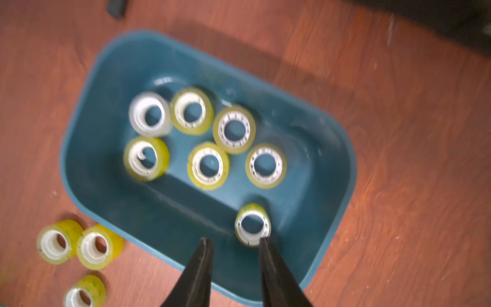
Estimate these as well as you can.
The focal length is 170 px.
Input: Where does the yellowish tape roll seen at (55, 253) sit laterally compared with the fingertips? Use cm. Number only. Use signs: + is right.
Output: -23.6
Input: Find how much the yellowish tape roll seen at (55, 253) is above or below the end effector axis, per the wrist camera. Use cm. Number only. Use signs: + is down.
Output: 11.7
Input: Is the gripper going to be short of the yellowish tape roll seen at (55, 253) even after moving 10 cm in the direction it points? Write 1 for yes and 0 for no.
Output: 0
